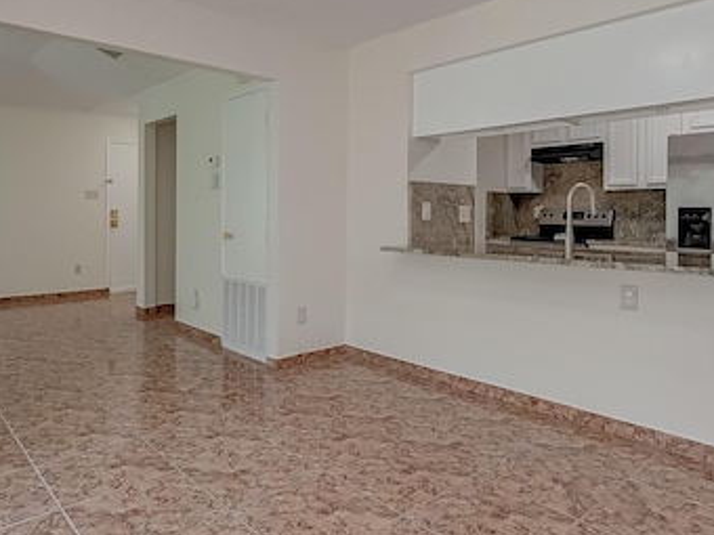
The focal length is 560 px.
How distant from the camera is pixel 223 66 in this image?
3.59 m

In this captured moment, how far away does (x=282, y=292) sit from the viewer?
160 inches

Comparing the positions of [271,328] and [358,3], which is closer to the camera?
[358,3]

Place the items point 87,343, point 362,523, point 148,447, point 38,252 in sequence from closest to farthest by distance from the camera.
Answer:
point 362,523, point 148,447, point 87,343, point 38,252

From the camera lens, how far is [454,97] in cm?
360

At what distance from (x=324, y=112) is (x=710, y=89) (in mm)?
2564

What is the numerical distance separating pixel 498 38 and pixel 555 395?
211 centimetres

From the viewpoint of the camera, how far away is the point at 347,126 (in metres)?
4.35

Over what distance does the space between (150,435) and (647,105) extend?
117 inches

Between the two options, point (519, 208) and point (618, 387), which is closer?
point (618, 387)

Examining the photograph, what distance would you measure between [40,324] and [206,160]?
2.50 metres

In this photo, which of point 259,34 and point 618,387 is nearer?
point 618,387

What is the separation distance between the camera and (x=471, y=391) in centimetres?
361

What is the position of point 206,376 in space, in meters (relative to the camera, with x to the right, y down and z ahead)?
(-1.03, 0.73, 3.93)

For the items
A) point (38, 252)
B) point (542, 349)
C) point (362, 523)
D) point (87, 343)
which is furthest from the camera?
point (38, 252)

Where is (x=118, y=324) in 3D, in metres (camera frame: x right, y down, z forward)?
(-2.42, 0.54, 5.78)

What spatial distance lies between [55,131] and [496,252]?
6.25 meters

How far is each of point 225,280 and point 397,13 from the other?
2443 millimetres

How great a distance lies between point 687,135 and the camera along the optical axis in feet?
13.5

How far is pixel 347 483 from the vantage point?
241cm

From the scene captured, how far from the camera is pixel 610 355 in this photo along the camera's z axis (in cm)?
297

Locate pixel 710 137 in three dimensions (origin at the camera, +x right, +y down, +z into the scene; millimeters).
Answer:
(2605, -972, 4021)

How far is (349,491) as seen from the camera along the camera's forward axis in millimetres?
2343
